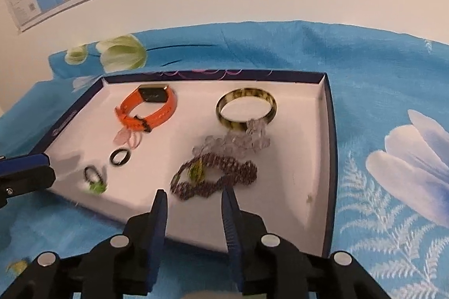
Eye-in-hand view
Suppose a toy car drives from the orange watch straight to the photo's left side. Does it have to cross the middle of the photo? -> no
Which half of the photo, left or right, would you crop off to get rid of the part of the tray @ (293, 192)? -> right
